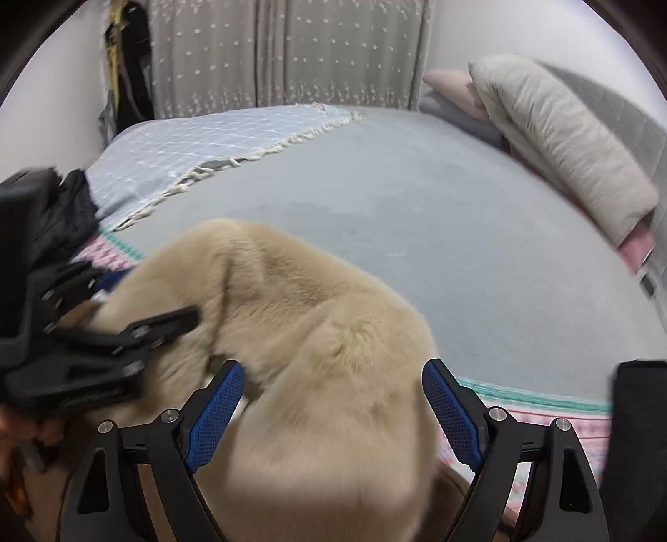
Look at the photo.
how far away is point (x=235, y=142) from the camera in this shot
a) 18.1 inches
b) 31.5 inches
a
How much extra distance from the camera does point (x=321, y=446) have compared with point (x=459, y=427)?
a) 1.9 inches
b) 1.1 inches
b
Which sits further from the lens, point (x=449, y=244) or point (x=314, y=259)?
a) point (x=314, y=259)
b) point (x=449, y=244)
b
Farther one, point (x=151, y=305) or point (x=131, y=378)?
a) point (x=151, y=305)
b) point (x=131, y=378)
a
